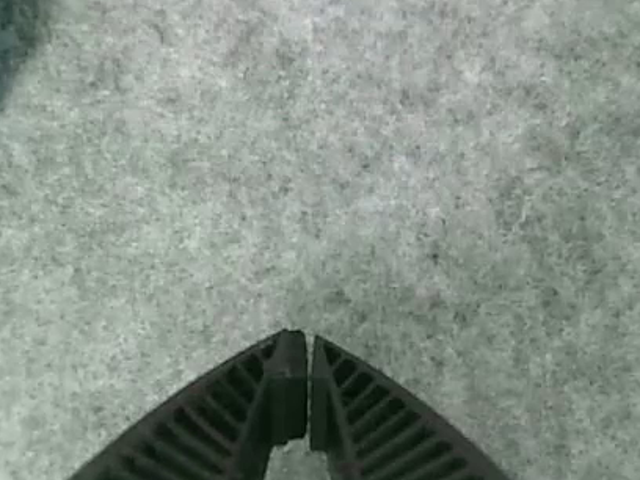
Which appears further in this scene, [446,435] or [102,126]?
[102,126]

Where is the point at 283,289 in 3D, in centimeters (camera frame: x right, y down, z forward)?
(-0.7, 1.0, 14.0)

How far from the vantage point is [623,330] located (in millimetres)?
136

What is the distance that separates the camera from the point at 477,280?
0.138 m

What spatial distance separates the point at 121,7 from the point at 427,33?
0.207ft

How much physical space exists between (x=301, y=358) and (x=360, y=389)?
0.51 inches

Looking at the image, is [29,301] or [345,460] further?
[29,301]

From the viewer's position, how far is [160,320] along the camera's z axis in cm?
14.0

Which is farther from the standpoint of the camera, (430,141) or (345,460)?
(430,141)

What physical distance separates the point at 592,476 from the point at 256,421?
68 mm

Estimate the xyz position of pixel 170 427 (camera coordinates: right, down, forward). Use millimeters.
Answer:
(-21, 26, 99)

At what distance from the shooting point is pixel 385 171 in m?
0.142

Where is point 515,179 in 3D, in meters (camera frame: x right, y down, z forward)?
(0.039, -0.012, 0.141)

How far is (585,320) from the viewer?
136mm

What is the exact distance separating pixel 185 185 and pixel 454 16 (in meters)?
0.065

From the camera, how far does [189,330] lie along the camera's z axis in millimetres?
140

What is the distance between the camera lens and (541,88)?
142 mm

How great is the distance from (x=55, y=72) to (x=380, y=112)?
6.6 centimetres

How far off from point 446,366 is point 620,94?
2.58 inches

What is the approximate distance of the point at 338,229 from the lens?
14.1 cm

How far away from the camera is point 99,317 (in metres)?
0.141
